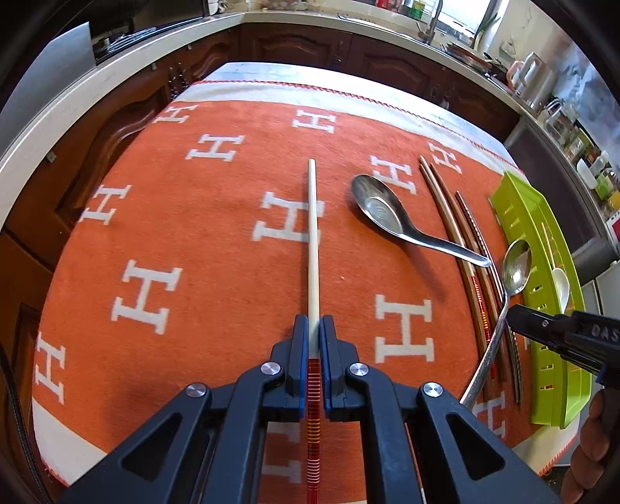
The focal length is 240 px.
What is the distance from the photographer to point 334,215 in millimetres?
175

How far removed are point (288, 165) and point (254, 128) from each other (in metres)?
0.070

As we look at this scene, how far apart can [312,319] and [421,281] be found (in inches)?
3.60

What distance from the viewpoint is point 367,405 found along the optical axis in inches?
2.45

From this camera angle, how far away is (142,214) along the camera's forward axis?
152 mm

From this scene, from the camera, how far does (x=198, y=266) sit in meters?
0.142

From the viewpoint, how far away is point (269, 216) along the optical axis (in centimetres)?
16.7

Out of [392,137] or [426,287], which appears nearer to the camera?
[426,287]

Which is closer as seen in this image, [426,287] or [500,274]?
[426,287]

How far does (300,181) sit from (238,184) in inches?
1.96

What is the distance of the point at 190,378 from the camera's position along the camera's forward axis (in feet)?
0.368

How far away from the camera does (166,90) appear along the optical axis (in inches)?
11.63

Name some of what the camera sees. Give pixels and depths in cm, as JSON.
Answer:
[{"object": "cream chopstick", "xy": [313, 232], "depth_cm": 16.1}, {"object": "orange cloth", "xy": [193, 240], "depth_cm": 14.9}, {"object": "short metal soup spoon", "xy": [378, 211], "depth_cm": 17.5}]

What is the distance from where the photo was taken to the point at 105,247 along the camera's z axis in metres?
0.134

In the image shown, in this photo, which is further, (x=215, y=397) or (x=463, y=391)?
(x=463, y=391)

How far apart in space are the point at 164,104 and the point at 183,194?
1.088 feet

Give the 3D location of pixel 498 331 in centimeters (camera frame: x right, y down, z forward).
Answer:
(15.6, 5.4, 14.4)

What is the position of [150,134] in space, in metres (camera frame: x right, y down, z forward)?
(-0.176, -0.147, 0.195)
